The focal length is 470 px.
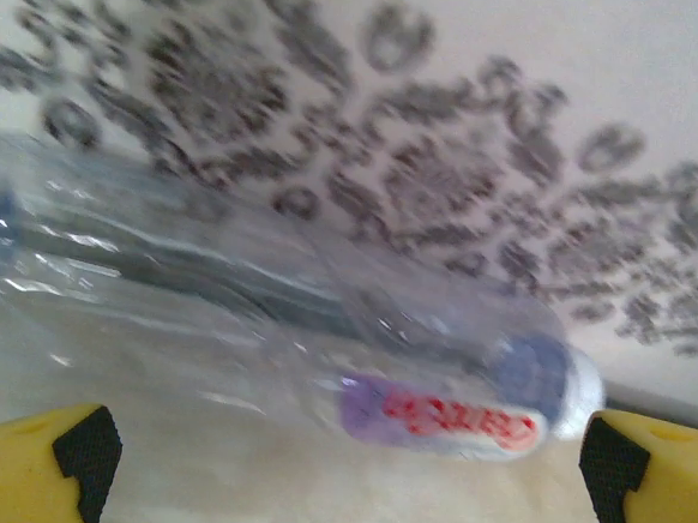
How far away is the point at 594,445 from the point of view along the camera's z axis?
0.09m

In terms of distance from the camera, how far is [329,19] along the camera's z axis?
0.09 metres

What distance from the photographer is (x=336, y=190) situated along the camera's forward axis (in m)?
0.13

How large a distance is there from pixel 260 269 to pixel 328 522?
7.6 centimetres

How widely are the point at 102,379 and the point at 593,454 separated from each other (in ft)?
0.40

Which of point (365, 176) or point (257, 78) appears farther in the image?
point (365, 176)

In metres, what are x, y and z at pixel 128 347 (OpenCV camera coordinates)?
(-0.063, 0.025, 0.134)

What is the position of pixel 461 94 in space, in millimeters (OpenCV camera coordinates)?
(25, -37, 104)

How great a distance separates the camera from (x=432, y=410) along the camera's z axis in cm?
11.9

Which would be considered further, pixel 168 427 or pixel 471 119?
pixel 168 427

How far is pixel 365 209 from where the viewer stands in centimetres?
13.5

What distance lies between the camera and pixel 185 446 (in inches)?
5.06

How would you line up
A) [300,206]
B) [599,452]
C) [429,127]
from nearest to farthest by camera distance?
[599,452]
[429,127]
[300,206]

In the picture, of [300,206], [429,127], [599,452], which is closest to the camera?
[599,452]

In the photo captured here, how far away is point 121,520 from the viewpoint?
114 mm

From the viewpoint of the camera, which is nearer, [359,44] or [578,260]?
[359,44]

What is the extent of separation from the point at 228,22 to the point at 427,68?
0.04 m

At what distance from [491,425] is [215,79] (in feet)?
0.36

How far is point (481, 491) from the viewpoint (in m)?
0.16

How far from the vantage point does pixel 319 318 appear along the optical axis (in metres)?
0.14

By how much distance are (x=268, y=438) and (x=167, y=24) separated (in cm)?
11.1

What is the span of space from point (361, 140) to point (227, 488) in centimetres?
9.9

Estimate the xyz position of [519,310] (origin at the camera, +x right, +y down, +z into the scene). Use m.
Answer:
(0.058, 0.016, 0.159)
